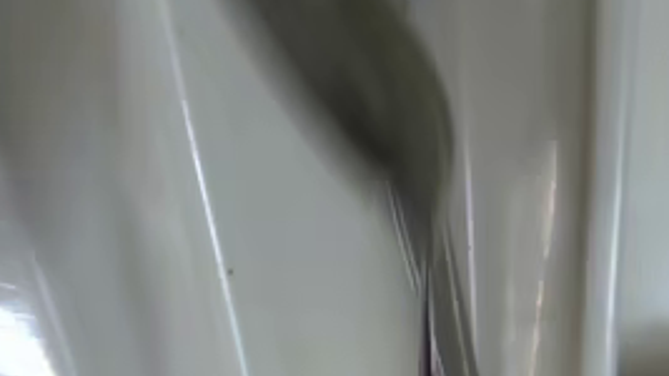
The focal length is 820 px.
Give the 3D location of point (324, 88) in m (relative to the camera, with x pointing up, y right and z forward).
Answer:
(0.018, -0.001, 0.151)

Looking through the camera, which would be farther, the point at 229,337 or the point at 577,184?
the point at 229,337

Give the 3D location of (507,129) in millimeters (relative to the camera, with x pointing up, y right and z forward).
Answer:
(11, 33, 152)

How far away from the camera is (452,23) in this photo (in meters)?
0.143

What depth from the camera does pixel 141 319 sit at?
0.585 ft

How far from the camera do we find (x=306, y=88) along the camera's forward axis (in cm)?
15.1

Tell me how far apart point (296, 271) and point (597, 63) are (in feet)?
0.244

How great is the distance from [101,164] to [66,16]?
0.095 ft

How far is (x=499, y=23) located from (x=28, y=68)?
3.32 inches

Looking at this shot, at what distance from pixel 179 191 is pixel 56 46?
0.114ft

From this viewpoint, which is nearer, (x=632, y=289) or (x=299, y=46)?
(x=299, y=46)

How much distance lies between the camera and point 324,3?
0.143 meters

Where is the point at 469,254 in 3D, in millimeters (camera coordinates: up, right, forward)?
(-14, 28, 167)

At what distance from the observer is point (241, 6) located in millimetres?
144

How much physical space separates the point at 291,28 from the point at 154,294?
2.57 inches

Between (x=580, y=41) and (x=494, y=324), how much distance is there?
65mm

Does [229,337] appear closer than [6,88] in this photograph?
No

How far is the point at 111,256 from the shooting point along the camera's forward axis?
0.560 feet

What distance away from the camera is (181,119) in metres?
0.156

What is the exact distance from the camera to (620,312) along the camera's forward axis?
0.568ft

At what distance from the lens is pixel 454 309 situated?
173 millimetres
